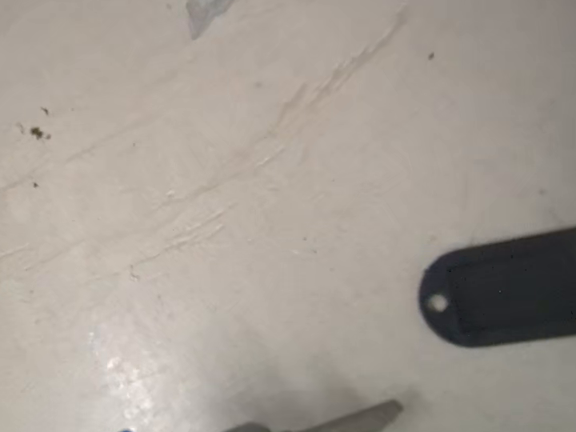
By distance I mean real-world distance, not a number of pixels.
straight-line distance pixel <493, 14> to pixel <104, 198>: 12.1 cm
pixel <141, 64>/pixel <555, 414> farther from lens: Pixel <141, 64>
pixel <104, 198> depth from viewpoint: 17.4 cm
